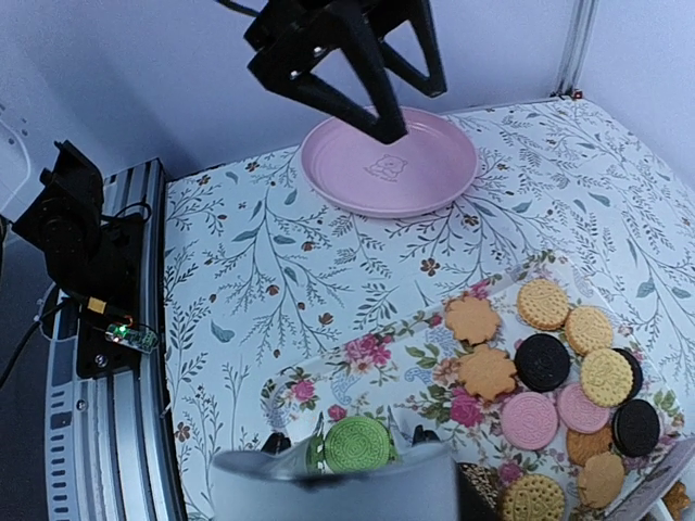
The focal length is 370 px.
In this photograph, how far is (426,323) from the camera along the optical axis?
0.286 meters

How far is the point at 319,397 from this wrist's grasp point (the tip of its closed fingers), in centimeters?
17.5

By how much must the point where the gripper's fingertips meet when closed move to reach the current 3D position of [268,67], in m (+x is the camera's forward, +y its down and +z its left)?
(0.077, -0.150, 0.042)

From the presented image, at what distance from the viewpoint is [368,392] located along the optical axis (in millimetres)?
260

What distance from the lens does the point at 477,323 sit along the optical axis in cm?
27.1

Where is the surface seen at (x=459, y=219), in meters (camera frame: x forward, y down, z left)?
(0.363, -0.039, -0.113)

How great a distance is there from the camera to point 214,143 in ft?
1.630

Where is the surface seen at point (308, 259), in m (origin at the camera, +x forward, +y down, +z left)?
(0.342, 0.002, 0.037)

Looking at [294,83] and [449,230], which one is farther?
[449,230]

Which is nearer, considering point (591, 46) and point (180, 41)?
point (180, 41)

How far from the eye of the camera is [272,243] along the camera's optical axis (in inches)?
14.09

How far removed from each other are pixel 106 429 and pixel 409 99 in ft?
1.881

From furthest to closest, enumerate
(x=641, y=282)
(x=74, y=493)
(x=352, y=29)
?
(x=641, y=282), (x=74, y=493), (x=352, y=29)

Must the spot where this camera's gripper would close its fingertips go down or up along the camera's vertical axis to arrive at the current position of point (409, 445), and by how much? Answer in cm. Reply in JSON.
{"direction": "down", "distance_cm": 7.6}

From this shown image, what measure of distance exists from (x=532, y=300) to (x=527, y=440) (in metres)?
0.117

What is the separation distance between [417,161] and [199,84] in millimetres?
300

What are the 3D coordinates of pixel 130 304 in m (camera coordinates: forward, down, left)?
(0.309, 0.044, 0.207)

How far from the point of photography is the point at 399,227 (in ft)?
1.182

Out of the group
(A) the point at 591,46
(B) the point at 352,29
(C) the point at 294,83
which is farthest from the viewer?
(A) the point at 591,46

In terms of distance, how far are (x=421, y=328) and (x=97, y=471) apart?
11.69 inches

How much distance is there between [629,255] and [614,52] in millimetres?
402

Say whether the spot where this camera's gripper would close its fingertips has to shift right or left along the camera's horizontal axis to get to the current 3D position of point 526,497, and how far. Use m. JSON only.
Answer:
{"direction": "right", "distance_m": 0.116}

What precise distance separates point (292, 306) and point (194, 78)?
1.083 ft

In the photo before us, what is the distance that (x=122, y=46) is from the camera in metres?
0.344

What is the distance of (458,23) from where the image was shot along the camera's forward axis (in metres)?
0.454

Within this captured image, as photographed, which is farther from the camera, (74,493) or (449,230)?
(449,230)

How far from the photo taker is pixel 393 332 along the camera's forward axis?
280mm
